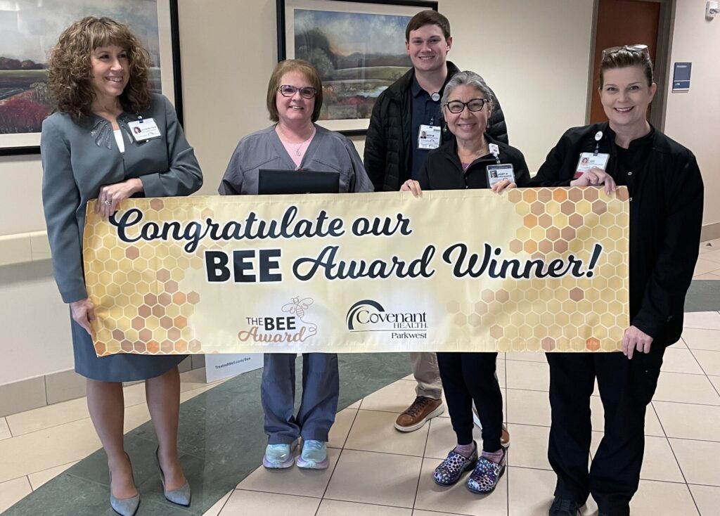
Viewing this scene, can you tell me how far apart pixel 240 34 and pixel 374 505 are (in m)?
2.41

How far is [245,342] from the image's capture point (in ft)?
6.81

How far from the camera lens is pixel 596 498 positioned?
84.3 inches

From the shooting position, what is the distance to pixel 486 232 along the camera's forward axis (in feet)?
6.40

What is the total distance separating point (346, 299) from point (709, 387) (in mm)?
2296

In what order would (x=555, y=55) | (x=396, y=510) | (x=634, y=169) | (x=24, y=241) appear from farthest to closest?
(x=555, y=55) → (x=24, y=241) → (x=396, y=510) → (x=634, y=169)

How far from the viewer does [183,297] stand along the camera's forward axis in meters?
2.05

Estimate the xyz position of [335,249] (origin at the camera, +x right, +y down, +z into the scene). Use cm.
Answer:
(-8, -3, 200)

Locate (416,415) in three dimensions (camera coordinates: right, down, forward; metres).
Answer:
(0.26, 0.72, 2.91)

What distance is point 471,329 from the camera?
2012 millimetres

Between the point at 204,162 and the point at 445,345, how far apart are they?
190cm

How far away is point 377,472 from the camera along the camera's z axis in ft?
8.34

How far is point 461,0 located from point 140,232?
3.12 m

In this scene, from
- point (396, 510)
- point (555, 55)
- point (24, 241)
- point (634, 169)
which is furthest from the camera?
point (555, 55)

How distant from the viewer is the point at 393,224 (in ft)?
6.52

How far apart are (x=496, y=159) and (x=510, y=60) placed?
284 cm

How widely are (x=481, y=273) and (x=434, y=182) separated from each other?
39 cm

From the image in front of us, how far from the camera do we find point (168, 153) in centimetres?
215

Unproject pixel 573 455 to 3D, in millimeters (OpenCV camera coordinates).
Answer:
(717, 665, 2141)

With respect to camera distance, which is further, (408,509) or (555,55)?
(555,55)

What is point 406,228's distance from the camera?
198cm

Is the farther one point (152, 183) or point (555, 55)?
point (555, 55)
